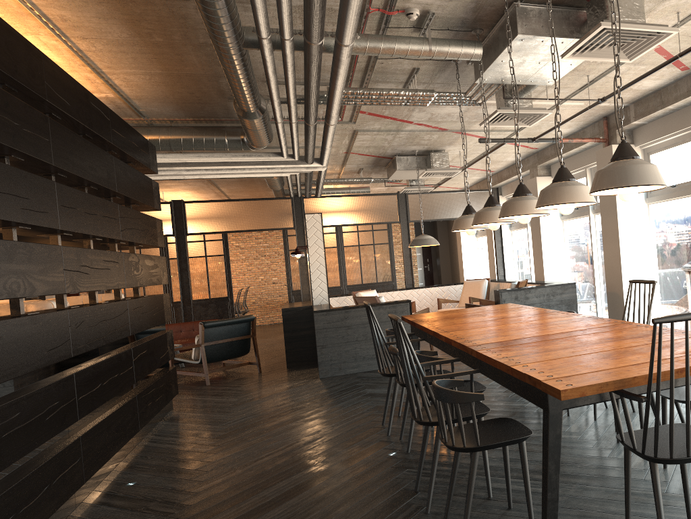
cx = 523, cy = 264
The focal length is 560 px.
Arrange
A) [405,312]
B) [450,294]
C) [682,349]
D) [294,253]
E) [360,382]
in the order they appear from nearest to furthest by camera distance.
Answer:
[682,349] → [360,382] → [405,312] → [294,253] → [450,294]

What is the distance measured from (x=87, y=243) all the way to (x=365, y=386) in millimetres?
2897

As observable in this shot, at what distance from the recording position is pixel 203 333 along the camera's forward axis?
700 cm

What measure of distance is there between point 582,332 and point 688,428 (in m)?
1.36

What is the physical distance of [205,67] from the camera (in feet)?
15.6

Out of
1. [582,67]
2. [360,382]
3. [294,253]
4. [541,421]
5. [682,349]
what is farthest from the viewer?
[294,253]

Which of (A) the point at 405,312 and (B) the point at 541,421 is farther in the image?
(A) the point at 405,312

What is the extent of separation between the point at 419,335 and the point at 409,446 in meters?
1.25

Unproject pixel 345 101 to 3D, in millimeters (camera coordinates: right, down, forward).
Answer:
(-1698, -1549, 5326)

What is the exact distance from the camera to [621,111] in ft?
24.7

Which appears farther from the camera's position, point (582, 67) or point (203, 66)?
point (582, 67)

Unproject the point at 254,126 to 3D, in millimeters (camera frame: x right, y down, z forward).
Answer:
(-2622, -1347, 5467)

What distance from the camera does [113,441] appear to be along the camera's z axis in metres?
3.94

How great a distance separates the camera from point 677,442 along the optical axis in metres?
2.35

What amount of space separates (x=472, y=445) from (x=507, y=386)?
379mm

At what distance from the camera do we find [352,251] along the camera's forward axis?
39.3ft

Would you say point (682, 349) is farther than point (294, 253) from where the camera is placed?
No

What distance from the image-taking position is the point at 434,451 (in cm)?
296

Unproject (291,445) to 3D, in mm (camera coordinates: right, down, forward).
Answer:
(-1755, 1369, 4263)

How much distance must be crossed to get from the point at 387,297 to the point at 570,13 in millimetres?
7360

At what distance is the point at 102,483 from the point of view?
378cm

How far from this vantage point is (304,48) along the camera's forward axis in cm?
362

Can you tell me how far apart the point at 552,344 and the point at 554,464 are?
34.0 inches
